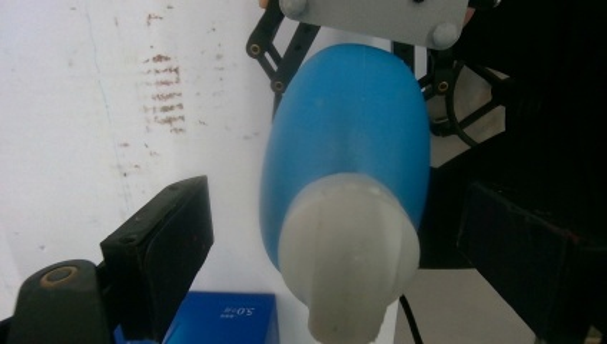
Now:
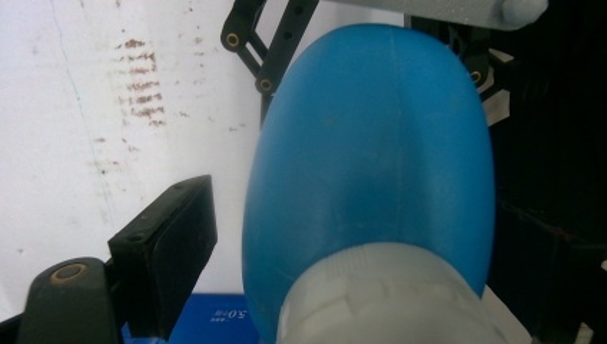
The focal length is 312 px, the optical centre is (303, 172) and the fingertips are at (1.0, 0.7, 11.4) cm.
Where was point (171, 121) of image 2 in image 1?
[190, 128]
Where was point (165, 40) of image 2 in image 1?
[189, 56]
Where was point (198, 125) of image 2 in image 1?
[215, 133]
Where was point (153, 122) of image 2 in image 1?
[174, 129]
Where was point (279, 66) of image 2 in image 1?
[290, 71]
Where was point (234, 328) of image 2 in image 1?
[243, 325]
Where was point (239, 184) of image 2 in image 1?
[253, 186]
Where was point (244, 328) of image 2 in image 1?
[252, 325]
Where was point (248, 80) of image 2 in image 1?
[262, 91]
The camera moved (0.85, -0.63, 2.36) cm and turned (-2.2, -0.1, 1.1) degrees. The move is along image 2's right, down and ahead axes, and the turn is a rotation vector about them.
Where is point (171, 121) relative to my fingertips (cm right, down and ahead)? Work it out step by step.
Same point in image 1: (190, 128)
Lens distortion: small
With the camera's turn undone = (190, 128) rotated by (2.2, 0.1, -1.1) degrees = (189, 118)
Shift in x = 189 - 171 = 18 px
Pixels from centre = 189 - 303 = -114 px
Depth = (focal length * move right - pixels from centre * move ahead) / shift = (312 * 0.85 - (-114) * 2.36) / 18 = (265.2 - (-269.04)) / 18 = 534.24 / 18 = 29.7 cm
Right of the camera = (x - centre x) * depth / focal length = (171 - 303) * 29.7 / 312 = -12.6 cm
Down from the camera = (y - centre y) * depth / focal length = (121 - 172) * 29.7 / 312 = -4.9 cm
From the fingertips = (right, down, depth) - fingertips = (-12.6, -4.9, 29.7) - (1.0, 0.7, 11.4) = (-13.6, -5.6, 18.3) cm
Between the fingers? no
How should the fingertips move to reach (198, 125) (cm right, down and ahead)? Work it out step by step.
Same point in image 1: (215, 133)
Lens distortion: small
With the camera's turn undone = (215, 133) rotated by (2.2, 0.1, -1.1) degrees = (214, 122)
Shift in x = 214 - 198 = 16 px
Pixels from centre = 214 - 303 = -89 px
Depth = (focal length * move right - pixels from centre * move ahead) / shift = (312 * 0.85 - (-89) * 2.36) / 16 = (265.2 - (-210.04)) / 16 = 475.24 / 16 = 29.7 cm
Right of the camera = (x - centre x) * depth / focal length = (198 - 303) * 29.7 / 312 = -10.0 cm
Down from the camera = (y - centre y) * depth / focal length = (125 - 172) * 29.7 / 312 = -4.5 cm
From the fingertips = (right, down, depth) - fingertips = (-10.0, -4.5, 29.7) - (1.0, 0.7, 11.4) = (-11.0, -5.2, 18.3) cm
Between the fingers? no
